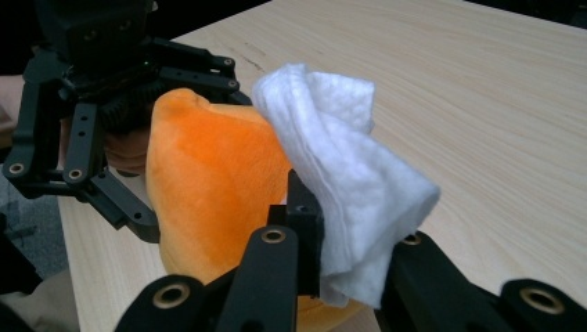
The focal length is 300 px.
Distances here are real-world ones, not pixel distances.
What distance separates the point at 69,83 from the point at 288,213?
0.16 meters

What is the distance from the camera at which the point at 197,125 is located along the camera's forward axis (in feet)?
0.36

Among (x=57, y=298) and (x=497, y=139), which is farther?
(x=57, y=298)

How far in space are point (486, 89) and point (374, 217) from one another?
32.1cm

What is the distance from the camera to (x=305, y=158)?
7.9 cm

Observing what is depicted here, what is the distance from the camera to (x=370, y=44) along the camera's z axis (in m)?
0.40

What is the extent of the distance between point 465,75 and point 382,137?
140 millimetres

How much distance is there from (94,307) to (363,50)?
0.39 m

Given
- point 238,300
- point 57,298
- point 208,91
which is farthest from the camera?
point 57,298

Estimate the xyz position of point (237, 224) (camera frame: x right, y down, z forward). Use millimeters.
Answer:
(-18, 20, 100)

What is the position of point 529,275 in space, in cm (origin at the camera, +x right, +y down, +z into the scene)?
(14.8, 6.9, 18.7)

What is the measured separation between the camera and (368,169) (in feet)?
0.23

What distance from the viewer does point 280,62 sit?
1.310 feet

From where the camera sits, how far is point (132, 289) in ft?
0.70

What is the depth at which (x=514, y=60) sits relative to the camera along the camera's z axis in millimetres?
342

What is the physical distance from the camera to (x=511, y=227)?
21.0cm

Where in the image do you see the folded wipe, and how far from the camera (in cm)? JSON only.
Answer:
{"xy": [345, 173], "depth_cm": 7.1}

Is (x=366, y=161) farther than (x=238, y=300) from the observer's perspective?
Yes
